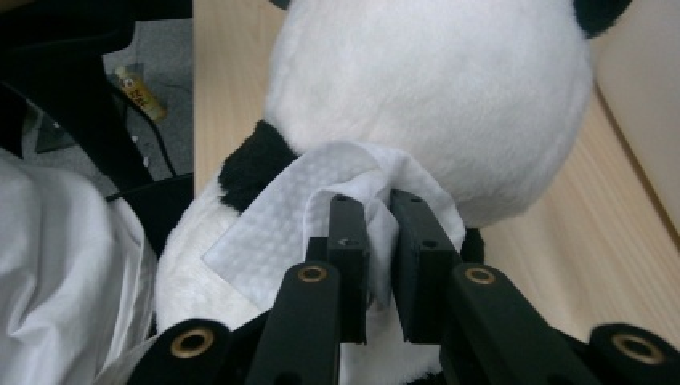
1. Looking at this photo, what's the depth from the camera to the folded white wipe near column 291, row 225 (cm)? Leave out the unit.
11.5
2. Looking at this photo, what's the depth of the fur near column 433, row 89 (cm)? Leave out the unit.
12.4
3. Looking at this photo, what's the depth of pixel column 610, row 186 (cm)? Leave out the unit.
26.0
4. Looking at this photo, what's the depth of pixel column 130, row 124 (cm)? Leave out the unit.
122.5
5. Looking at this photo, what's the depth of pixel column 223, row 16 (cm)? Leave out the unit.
39.4
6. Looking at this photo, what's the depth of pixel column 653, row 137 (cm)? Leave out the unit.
24.2
